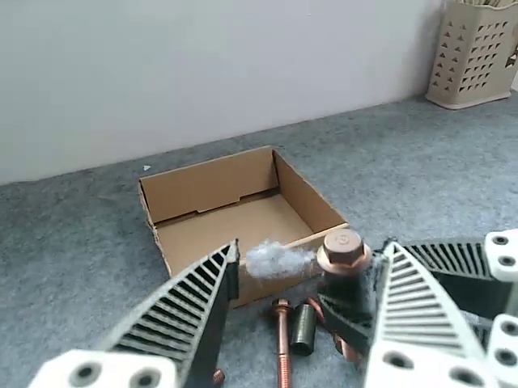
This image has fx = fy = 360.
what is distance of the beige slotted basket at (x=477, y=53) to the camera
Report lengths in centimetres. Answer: In this image, the depth of the beige slotted basket at (x=477, y=53) is roughly 56.1 centimetres.
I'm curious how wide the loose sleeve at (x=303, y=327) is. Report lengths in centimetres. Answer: A gripper closing on the loose sleeve at (x=303, y=327) needs an opening of about 1.7 centimetres.
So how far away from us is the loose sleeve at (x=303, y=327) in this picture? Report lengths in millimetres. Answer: The distance from the camera to the loose sleeve at (x=303, y=327) is 277 millimetres.
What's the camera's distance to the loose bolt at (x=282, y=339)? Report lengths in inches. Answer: The loose bolt at (x=282, y=339) sits 10.9 inches from the camera.
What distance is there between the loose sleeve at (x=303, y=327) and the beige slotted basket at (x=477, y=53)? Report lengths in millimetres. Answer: The straight-line distance between the loose sleeve at (x=303, y=327) and the beige slotted basket at (x=477, y=53) is 521 millimetres.
